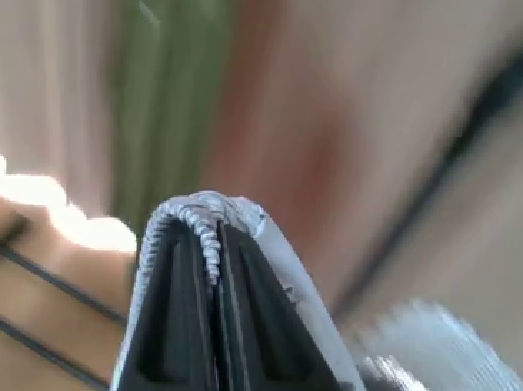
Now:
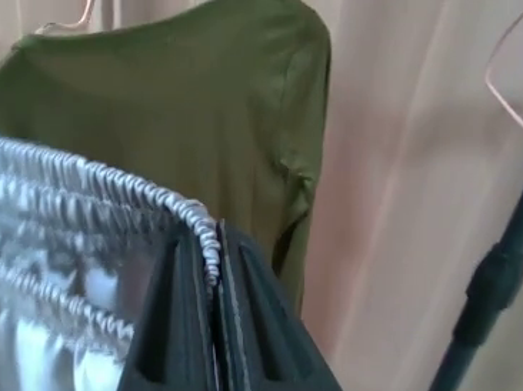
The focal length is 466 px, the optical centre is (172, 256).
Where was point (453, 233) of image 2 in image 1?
[452, 55]
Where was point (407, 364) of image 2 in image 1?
[371, 199]
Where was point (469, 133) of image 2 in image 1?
out of view
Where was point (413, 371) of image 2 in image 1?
[375, 206]
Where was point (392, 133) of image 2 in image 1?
out of view
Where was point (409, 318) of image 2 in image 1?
[383, 151]
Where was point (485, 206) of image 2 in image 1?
[495, 23]
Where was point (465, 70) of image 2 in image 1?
out of view
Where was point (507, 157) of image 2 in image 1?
out of view
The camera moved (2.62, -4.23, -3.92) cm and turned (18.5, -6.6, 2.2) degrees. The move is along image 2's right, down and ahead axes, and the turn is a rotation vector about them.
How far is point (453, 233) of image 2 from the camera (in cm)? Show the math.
Match in image 1: (452, 55)
Lens distortion: small
Without the rotation = (452, 55) rotated by (-18.5, 6.6, -2.2) degrees = (497, 197)
Shift in x = 497 − 453 = 44 px
Pixels from centre = 497 − 172 = 325 px
Depth = (focal length × move right − pixels from centre × move ahead) ÷ shift = (466 × 2.62 − 325 × (-3.92)) ÷ 44 = (1220.92 − (-1274)) ÷ 44 = 2494.92 ÷ 44 = 56.7 cm
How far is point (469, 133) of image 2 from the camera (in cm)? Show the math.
Match in image 1: out of view, so can't triangulate
Estimated depth ≈ 51.6 cm
